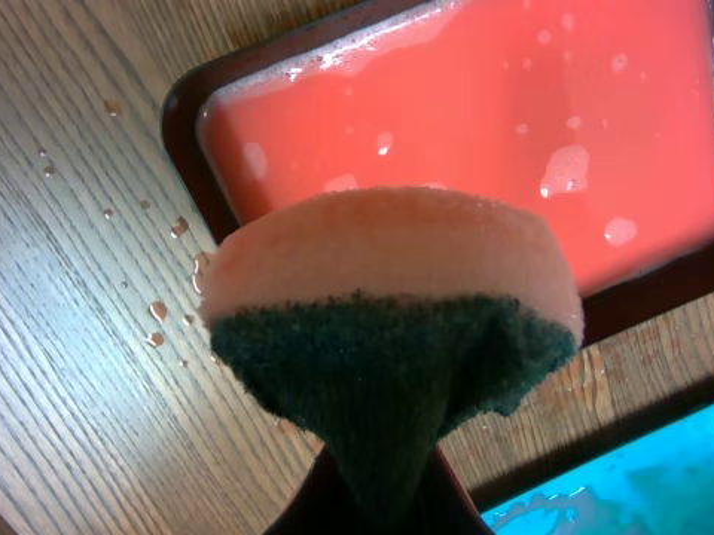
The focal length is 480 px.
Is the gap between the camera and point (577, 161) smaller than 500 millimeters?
yes

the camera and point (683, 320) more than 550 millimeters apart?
no

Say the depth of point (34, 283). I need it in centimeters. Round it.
The camera is 24 centimeters from point (34, 283).

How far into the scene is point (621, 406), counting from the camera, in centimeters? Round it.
I'd say 31 centimeters.

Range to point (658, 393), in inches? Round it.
The camera is 12 inches from point (658, 393).

